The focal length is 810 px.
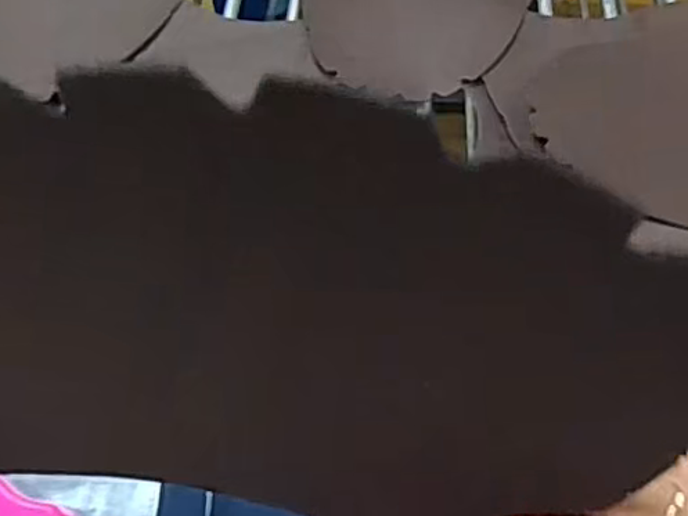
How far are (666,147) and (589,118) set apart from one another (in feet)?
0.21

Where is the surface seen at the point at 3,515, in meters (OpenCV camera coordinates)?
(-0.175, 0.131, 0.458)

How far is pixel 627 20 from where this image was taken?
66.6 cm

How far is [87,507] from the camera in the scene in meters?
0.48

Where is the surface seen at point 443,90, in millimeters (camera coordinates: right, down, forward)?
(82, -138, 652)

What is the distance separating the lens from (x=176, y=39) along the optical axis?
0.68 m

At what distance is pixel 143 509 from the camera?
1.574 ft

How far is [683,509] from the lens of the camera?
0.774 ft

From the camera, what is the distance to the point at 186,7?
0.73m

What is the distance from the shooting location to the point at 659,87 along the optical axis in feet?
2.05

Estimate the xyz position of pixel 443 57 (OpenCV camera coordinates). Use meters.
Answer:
(0.084, -0.168, 0.662)

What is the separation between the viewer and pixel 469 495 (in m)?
0.30

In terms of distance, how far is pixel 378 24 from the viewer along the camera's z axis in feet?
2.20
